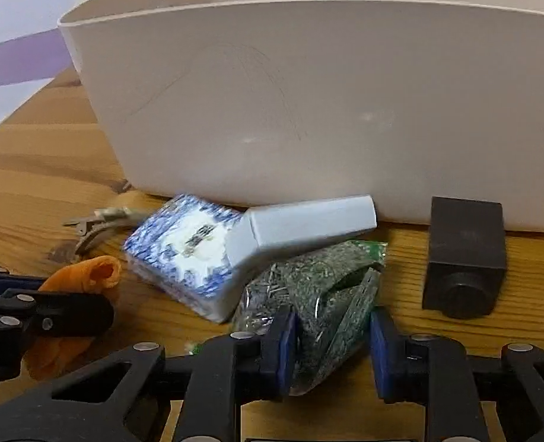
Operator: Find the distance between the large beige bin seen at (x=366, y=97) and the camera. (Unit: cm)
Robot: ~15.9 centimetres
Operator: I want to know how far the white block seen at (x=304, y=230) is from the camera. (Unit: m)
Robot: ~0.178 metres
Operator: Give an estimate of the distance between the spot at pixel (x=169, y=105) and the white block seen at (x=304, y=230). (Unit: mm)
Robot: ~84 millimetres
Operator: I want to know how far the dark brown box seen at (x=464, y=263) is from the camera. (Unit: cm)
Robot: ~15.5 centimetres
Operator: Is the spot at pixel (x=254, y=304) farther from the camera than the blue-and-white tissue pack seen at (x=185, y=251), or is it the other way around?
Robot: the blue-and-white tissue pack seen at (x=185, y=251)
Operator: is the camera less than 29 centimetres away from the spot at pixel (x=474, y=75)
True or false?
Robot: true
